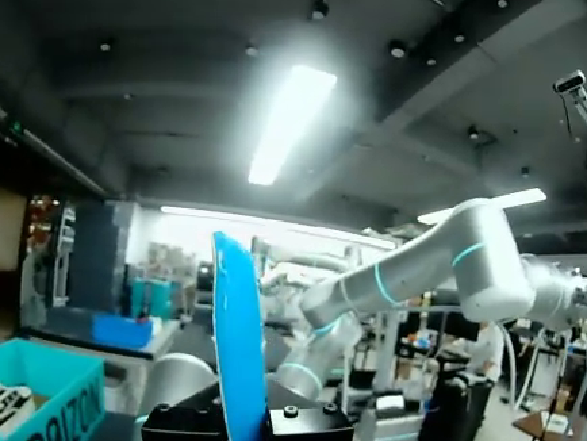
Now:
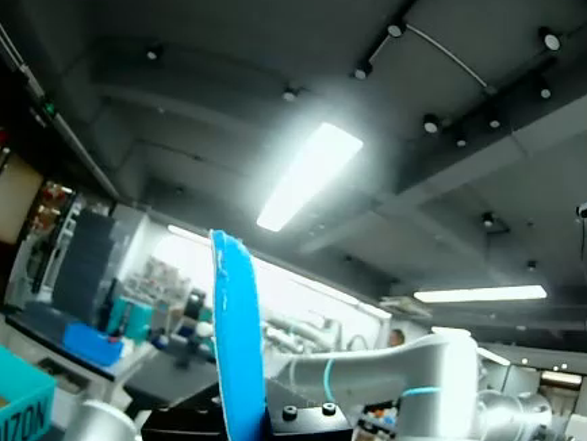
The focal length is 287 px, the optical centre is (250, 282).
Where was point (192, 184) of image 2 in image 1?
[175, 162]
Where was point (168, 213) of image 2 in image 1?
[157, 196]
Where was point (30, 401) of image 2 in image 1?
[82, 384]
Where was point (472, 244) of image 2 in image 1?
[463, 159]
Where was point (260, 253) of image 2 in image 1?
[256, 212]
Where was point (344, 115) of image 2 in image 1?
[310, 58]
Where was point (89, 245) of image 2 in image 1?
[95, 237]
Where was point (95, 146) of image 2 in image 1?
[70, 150]
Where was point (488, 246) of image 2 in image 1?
[479, 159]
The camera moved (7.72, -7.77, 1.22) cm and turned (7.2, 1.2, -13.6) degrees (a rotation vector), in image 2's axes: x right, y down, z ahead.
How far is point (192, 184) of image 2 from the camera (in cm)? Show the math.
In image 1: (175, 162)
Lens distortion: too large to triangulate
Depth by eye ≈ 565.4 cm
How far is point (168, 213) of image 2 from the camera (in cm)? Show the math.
In image 1: (157, 196)
Lens distortion: too large to triangulate
Depth by eye ≈ 623.2 cm
